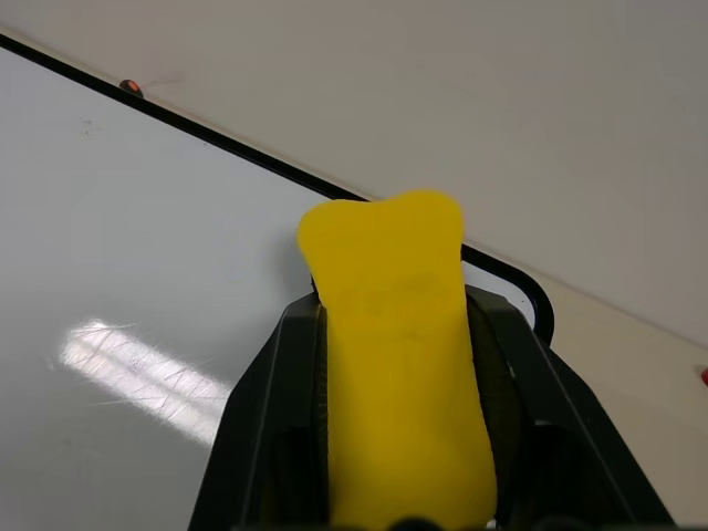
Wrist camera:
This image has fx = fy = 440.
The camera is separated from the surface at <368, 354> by 85 mm.
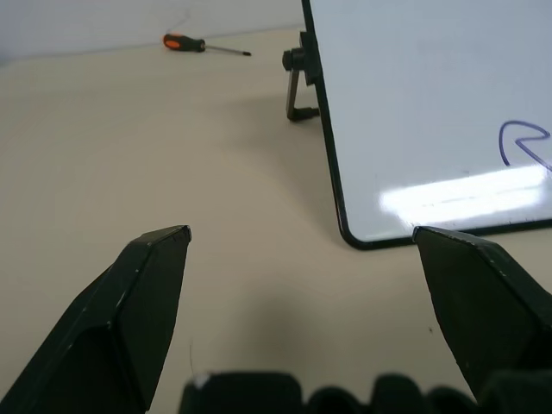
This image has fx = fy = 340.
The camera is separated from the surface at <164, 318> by 79 mm.
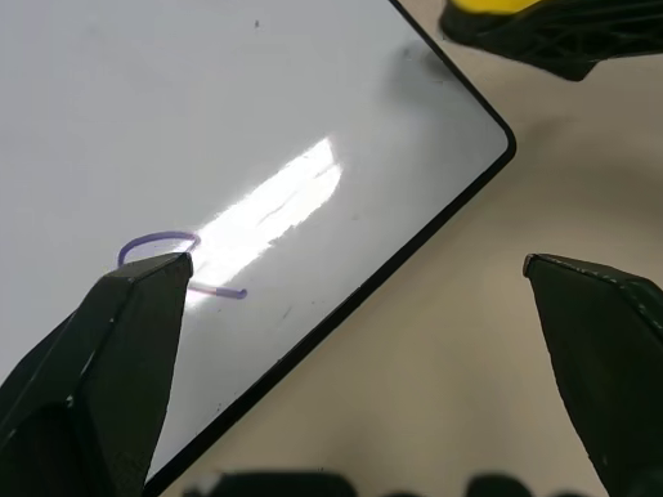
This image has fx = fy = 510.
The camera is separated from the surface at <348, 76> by 220 mm.
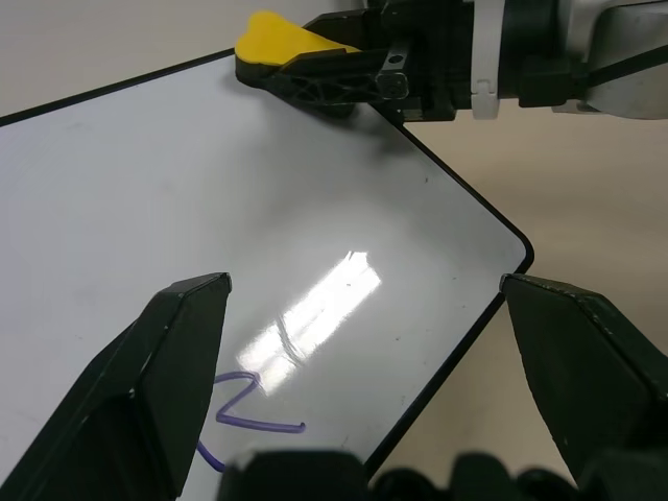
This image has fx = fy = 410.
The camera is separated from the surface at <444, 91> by 175 mm.
